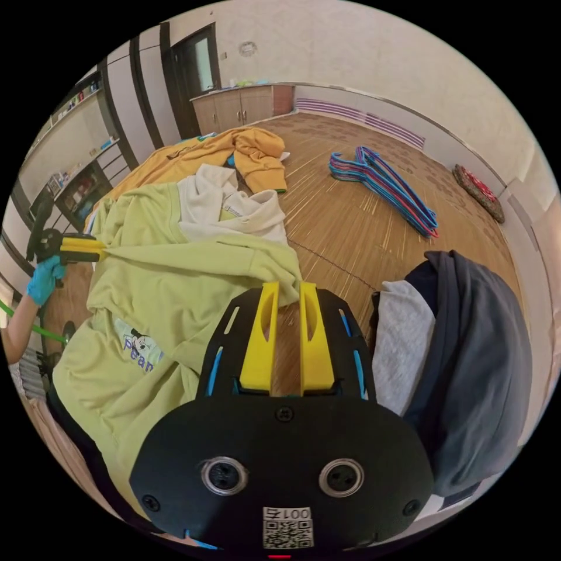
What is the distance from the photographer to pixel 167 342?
198 mm

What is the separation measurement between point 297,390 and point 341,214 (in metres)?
0.405

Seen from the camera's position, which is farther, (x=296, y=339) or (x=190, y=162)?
(x=190, y=162)

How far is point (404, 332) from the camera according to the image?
0.541 ft

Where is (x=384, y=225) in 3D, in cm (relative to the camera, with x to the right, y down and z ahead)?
(28.2, -16.4, 38.5)

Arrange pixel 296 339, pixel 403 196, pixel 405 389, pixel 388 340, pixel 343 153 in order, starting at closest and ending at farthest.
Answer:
1. pixel 405 389
2. pixel 388 340
3. pixel 296 339
4. pixel 403 196
5. pixel 343 153

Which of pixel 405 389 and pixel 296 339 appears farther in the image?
pixel 296 339

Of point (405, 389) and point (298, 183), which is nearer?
point (405, 389)

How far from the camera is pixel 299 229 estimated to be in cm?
35.5

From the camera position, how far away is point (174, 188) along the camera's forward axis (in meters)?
0.332

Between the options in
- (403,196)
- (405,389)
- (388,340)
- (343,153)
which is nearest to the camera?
(405,389)

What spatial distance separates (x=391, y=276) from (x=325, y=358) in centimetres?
33.2

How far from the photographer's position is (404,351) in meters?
0.150

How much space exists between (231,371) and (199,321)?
192mm

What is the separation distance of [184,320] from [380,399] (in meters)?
0.280

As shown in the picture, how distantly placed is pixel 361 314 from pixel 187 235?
0.372m

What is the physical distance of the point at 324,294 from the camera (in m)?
0.103

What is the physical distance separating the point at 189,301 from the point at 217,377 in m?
0.210

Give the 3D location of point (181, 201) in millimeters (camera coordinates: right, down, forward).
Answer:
(-246, -202, 324)

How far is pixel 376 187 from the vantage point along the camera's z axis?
0.441 meters

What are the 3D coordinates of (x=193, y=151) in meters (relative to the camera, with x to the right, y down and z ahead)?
(-0.321, -0.475, 0.418)

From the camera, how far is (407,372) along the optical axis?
0.132 metres

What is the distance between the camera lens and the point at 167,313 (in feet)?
0.698
